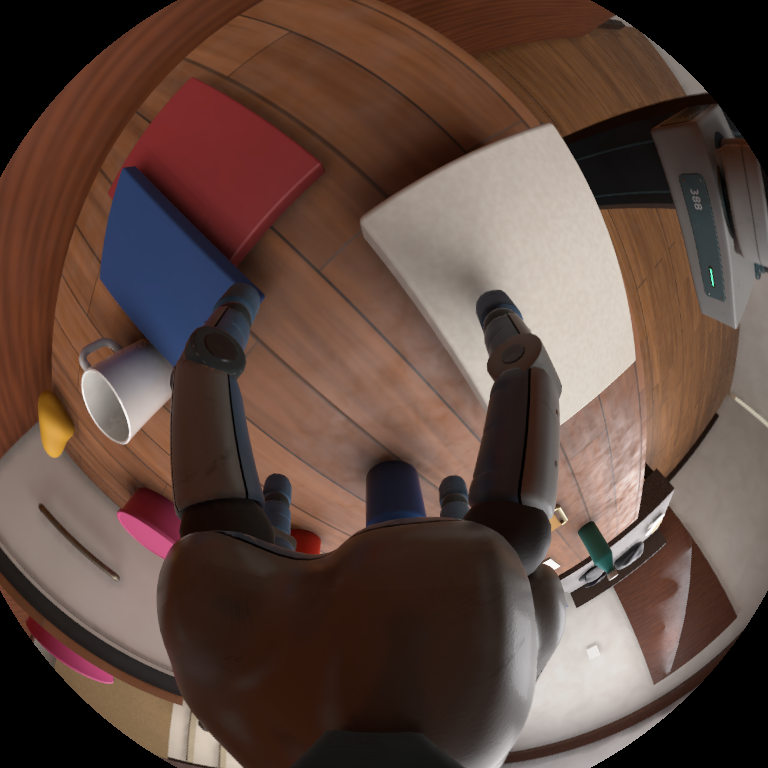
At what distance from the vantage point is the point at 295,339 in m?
0.241

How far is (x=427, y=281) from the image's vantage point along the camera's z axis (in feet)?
0.456

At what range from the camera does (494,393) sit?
0.239 feet

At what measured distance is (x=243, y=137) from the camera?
12.8cm

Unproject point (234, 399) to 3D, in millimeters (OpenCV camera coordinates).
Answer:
(-40, 4, 63)

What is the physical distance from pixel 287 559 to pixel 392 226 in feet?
0.482

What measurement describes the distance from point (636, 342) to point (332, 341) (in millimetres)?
423

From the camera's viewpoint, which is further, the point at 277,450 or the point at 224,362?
the point at 277,450

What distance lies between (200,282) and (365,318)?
14.9 centimetres

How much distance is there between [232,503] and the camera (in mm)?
44

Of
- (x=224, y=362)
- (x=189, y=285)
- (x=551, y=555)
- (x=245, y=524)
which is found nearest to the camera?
(x=245, y=524)

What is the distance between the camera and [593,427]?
1.052 ft

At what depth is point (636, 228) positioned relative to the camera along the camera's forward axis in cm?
76.1

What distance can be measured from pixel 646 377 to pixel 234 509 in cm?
219.6

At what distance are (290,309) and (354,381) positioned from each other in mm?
95

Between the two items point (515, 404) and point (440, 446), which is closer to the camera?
point (515, 404)

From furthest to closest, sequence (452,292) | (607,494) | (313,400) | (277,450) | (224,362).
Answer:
(607,494)
(277,450)
(313,400)
(452,292)
(224,362)

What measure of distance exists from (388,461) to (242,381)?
0.193m

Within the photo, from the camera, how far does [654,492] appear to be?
4.223 ft

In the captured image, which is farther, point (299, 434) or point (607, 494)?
point (607, 494)

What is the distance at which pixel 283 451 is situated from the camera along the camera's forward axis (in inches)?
11.91

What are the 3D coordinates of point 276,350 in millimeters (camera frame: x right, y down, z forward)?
(-107, -33, 245)

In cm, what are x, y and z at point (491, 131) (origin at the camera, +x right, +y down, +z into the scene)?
(10.3, -24.1, 15.2)
